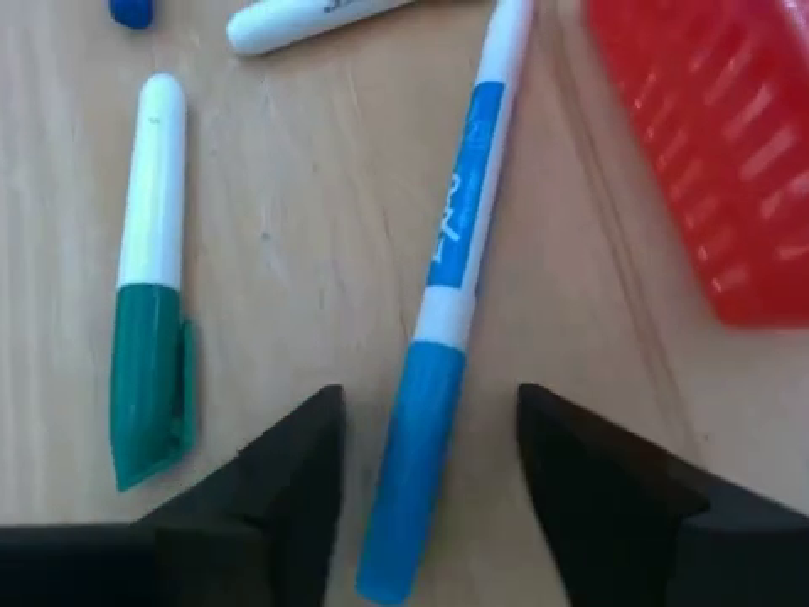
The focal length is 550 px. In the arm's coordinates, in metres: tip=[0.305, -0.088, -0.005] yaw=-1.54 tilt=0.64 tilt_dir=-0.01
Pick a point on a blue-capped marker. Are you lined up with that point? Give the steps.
Blue-capped marker: at (442, 304)
Going straight down, the gripper lands at: (425, 404)
Error right in the picture: about 0.003 m
Error up in the picture: about 0.019 m
Picture right, in the arm's axes = (cos(yaw), sin(yaw)) = (cos(-1.54), sin(-1.54)) = (0.031, -1.000)
Picture up, in the arm's axes = (-sin(yaw), cos(yaw)) = (1.000, 0.031)
Move = error right * picture right + error up * picture up = 0.003 * (0.031, -1.000) + 0.019 * (1.000, 0.031) = (0.019, -0.002) m
Goal = tip + move = (0.305, -0.088) + (0.019, -0.002) = (0.324, -0.090) m
Distance to move = sqrt(0.019^2 + (-0.002)^2) = 0.019 m
Lined up (within 0.02 m)? 0.019 < 0.02, so yes
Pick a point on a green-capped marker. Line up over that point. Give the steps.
Green-capped marker: at (149, 371)
Going straight down, the gripper lands at: (425, 404)
Error right in the picture: about -0.055 m
Error up in the picture: about 0.006 m
Picture right, in the arm's axes = (cos(yaw), sin(yaw)) = (cos(-1.54), sin(-1.54)) = (0.031, -1.000)
Picture up, in the arm's axes = (-sin(yaw), cos(yaw)) = (1.000, 0.031)
Move = error right * picture right + error up * picture up = -0.055 * (0.031, -1.000) + 0.006 * (1.000, 0.031) = (0.004, 0.055) m
Goal = tip + move = (0.305, -0.088) + (0.004, 0.055) = (0.309, -0.033) m
Distance to move = sqrt(0.004^2 + 0.055^2) = 0.055 m
Already lined up (within 0.02 m)? 0.055 >= 0.02, so no
